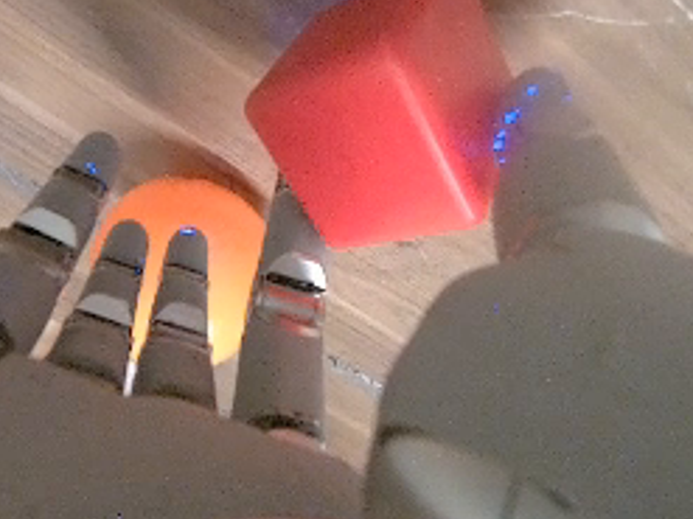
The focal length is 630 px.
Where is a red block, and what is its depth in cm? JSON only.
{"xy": [374, 99], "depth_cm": 11.6}
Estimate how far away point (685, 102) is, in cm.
14.9
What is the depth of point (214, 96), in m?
0.21
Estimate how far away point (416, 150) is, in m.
0.12
